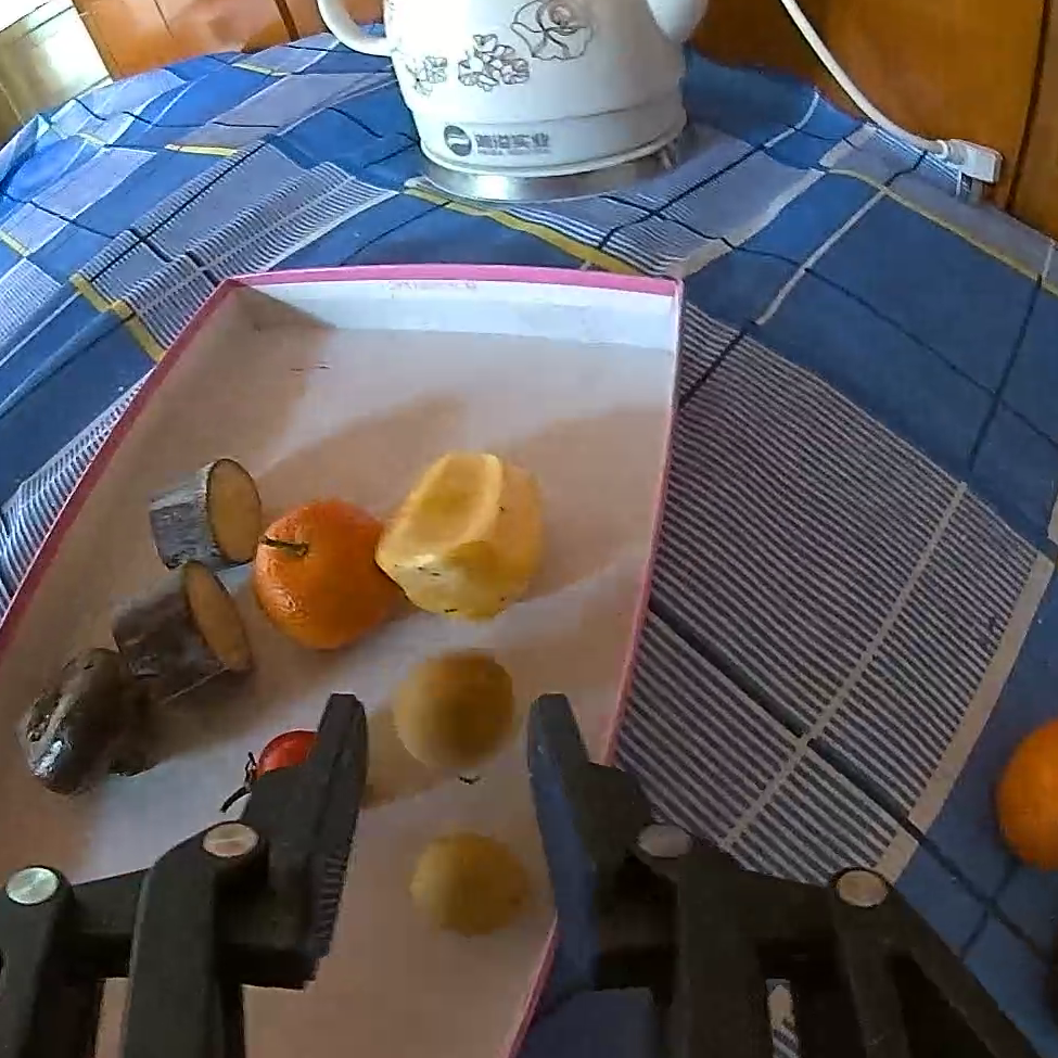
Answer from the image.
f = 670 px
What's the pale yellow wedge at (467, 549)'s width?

Around 4.0 cm across.

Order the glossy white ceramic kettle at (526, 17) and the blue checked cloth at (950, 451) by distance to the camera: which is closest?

The blue checked cloth.

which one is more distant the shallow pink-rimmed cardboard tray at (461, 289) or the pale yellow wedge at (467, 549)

The shallow pink-rimmed cardboard tray sits farther back.

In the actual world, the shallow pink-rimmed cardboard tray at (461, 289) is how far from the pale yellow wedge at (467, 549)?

Estimated: 12.0 cm.

